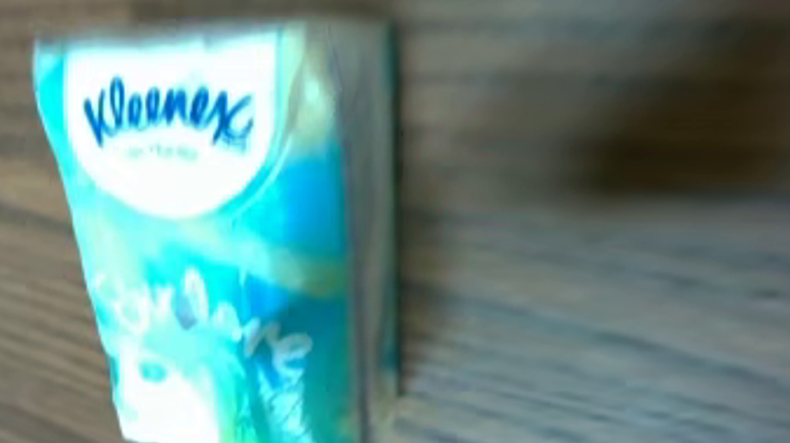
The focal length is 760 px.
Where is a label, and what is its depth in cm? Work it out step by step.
Position in the image: (172, 104)
Edges: (168, 43), (181, 216)
Apparent span = sqrt((181 - 168)^2 + (216 - 43)^2) = 173 px
Physical span: about 2.4 cm
Depth = focal length * physical span / apparent span = 760 * 2.4 / 173 = 10.5 cm
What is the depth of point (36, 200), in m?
0.168
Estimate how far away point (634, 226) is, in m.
0.113
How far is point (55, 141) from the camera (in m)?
0.116
